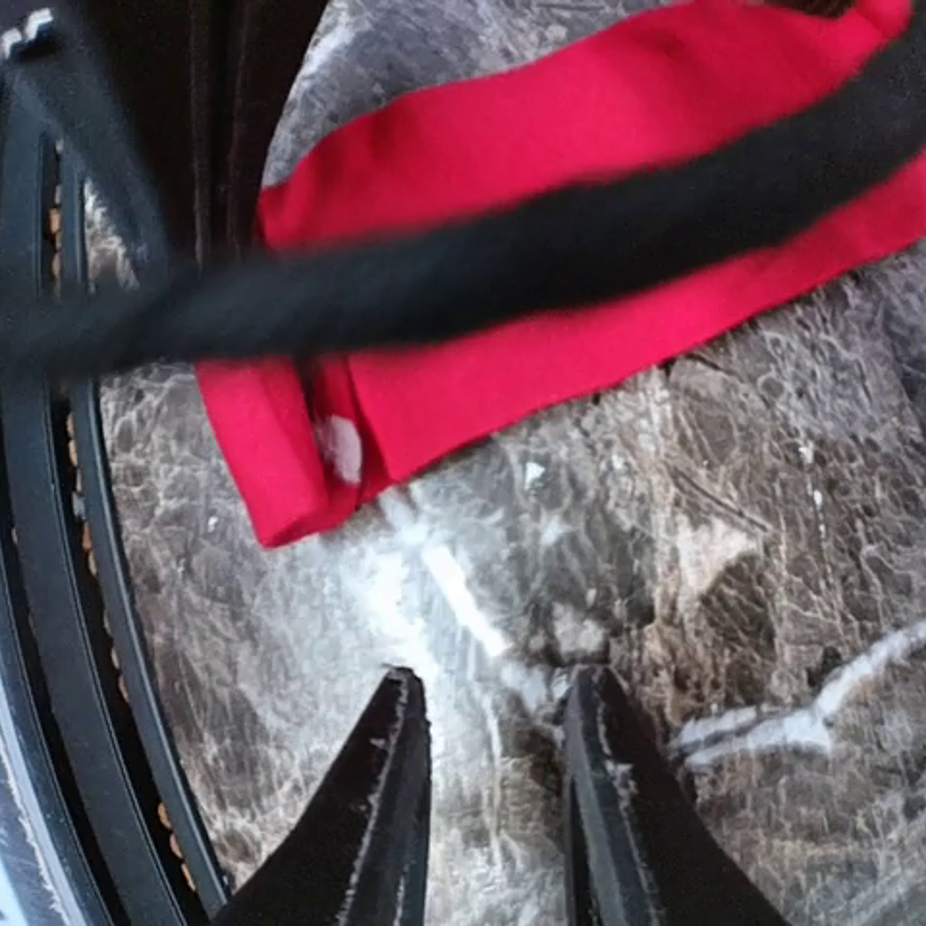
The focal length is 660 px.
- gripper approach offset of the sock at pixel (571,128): 9.6 centimeters
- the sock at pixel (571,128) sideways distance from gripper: right: 1.5 centimeters
